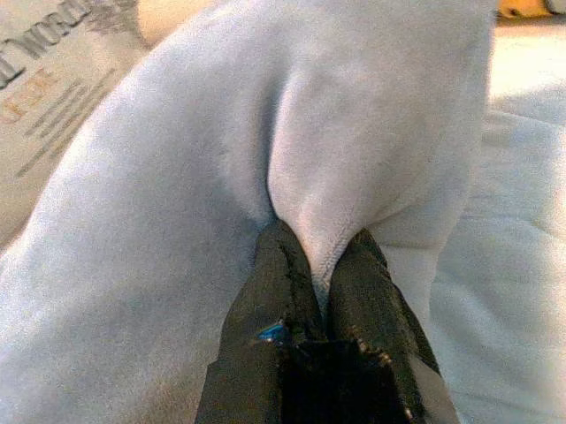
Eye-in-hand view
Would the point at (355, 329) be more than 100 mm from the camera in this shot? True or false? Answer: false
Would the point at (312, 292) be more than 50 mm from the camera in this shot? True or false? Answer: true
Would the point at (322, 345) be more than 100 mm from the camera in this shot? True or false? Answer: false
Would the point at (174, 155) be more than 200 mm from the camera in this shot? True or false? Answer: false
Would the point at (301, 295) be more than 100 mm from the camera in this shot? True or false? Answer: false
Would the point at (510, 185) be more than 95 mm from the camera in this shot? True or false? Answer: true
